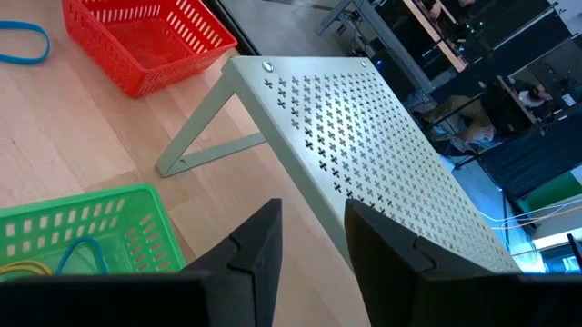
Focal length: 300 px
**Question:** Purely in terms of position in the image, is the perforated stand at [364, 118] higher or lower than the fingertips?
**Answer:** higher

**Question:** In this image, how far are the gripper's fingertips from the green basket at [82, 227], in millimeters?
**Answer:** 181mm

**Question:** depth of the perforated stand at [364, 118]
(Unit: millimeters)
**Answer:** 268mm

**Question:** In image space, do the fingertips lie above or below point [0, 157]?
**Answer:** below

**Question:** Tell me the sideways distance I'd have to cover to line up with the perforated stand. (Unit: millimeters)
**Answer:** 57mm right

